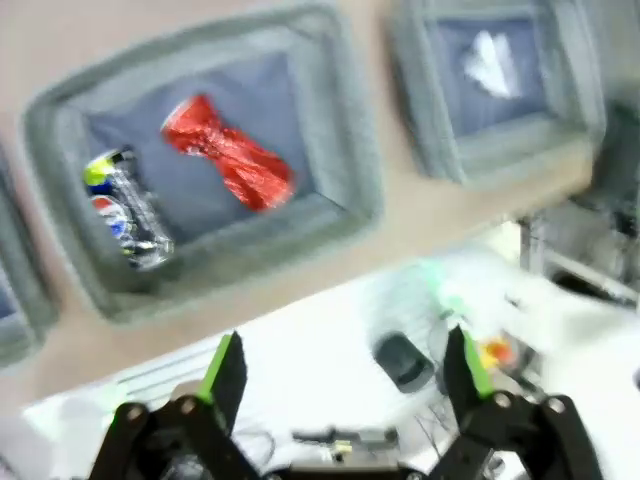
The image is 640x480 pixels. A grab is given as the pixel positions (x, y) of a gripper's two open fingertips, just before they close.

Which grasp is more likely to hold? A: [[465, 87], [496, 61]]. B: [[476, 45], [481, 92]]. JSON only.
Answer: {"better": "A", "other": "finger_hits_object"}

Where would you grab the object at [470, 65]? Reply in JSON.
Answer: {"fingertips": [[460, 39], [493, 98]]}

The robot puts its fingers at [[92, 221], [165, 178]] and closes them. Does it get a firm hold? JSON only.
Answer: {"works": false, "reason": "blocked"}

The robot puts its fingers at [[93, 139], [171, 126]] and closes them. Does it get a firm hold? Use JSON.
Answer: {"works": false, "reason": "slips"}

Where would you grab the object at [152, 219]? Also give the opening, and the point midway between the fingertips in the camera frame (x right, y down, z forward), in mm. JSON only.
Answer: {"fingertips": [[100, 219], [165, 189]], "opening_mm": 73, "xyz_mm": [-182, -39, 310]}

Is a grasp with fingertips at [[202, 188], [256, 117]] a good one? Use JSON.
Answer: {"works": true}

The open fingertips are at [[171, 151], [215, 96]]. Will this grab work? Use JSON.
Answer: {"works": false, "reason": "off_balance"}

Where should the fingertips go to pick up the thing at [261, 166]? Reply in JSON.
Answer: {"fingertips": [[207, 177], [250, 124]]}

